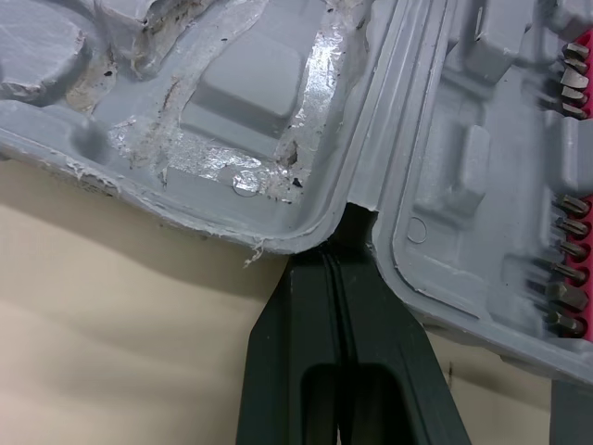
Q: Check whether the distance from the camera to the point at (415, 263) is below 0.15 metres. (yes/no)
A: Yes
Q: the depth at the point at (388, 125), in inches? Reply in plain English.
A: The distance between the lens and the point at (388, 125) is 3.6 inches.
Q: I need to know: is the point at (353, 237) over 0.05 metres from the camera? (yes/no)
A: Yes
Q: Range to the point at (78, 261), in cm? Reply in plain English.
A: The depth of the point at (78, 261) is 8.4 centimetres.
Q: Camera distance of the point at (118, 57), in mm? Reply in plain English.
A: The point at (118, 57) has a depth from the camera of 94 millimetres.
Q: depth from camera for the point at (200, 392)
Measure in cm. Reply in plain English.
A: The point at (200, 392) is at a depth of 8.3 centimetres.
